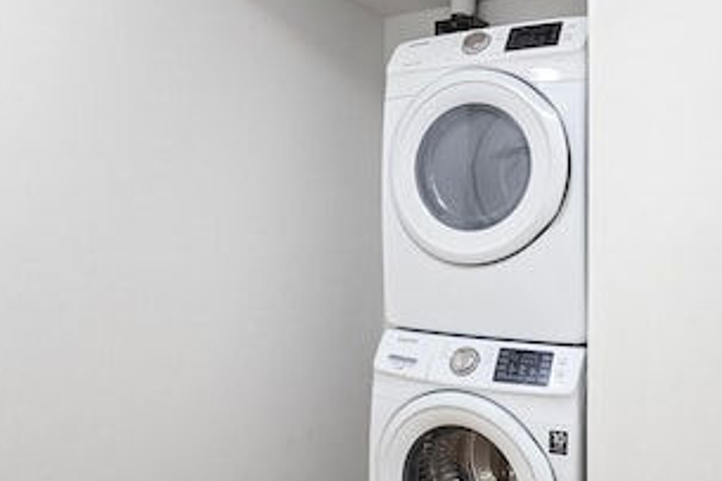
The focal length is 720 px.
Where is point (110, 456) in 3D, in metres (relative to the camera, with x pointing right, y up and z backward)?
(-0.74, -0.63, -2.17)

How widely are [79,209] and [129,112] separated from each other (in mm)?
341

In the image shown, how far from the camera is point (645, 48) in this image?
186 centimetres

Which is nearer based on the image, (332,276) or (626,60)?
(626,60)

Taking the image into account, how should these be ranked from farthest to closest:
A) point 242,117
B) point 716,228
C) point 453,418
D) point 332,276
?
point 332,276 → point 242,117 → point 453,418 → point 716,228

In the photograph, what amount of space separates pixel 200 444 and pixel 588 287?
1382 millimetres

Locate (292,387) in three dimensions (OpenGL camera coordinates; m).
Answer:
(-0.27, -0.58, -2.88)

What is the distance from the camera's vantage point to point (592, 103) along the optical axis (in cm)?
194

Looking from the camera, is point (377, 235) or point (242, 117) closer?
point (242, 117)

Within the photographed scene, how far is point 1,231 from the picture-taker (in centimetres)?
188

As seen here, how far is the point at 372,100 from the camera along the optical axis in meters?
3.40

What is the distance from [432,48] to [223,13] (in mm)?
773

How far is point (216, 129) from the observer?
2.52 metres

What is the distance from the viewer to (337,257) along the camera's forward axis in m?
3.16

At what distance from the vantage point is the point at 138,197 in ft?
7.37

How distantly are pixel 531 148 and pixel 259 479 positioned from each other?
1.59m

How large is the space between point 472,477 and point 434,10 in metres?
2.11

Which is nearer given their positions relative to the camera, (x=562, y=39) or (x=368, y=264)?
(x=562, y=39)

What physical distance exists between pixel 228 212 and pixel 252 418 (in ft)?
2.50

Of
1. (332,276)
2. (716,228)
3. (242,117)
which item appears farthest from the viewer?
(332,276)

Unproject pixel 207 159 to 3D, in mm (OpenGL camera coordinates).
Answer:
(-523, 276, -2488)

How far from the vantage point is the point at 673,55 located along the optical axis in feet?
5.96

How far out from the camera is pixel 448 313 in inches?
87.9
